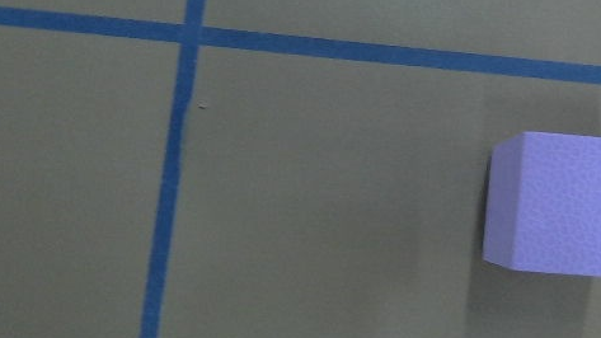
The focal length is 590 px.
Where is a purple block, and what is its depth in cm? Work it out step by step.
Pixel: (572, 200)
Edges: (567, 274), (578, 136)
Apparent size = sqrt((578 - 567)**2 + (274 - 136)**2) = 138 px
Real size ~ 5.9 cm
Depth = focal length * real size / apparent size = 590 * 5.9 / 138 = 25.2 cm
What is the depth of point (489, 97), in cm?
31.5
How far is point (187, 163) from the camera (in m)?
0.311
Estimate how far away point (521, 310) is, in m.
0.310
